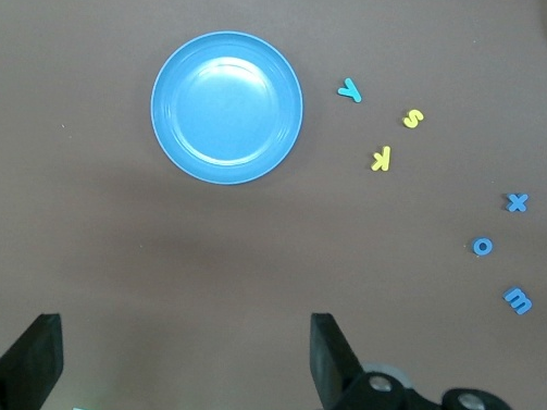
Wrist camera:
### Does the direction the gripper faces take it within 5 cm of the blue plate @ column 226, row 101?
nope

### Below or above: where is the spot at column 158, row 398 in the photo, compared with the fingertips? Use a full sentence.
In the photo, the spot at column 158, row 398 is below the fingertips.

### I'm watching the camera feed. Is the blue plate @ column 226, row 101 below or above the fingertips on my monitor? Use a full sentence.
The blue plate @ column 226, row 101 appears above the fingertips in the picture.

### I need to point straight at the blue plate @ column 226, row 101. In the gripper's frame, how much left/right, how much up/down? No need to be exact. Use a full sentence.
The alignment correction needed for the blue plate @ column 226, row 101 in the tool frame is 3 cm to the right and 11 cm up.

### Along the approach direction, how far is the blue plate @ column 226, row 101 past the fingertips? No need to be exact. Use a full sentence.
To be level with the blue plate @ column 226, row 101, the gripper must still advance 41 cm.

